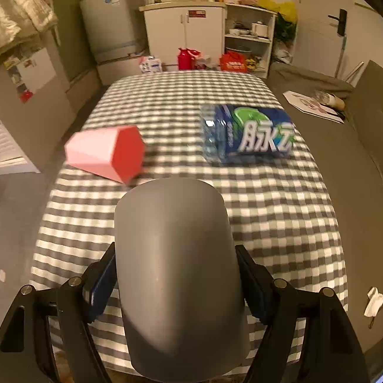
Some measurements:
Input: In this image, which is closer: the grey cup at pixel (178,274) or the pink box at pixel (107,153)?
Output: the grey cup
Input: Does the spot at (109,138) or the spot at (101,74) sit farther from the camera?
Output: the spot at (101,74)
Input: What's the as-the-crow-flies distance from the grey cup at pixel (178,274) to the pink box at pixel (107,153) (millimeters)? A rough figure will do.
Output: 148 mm
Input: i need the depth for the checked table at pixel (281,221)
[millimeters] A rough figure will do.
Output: 185 mm
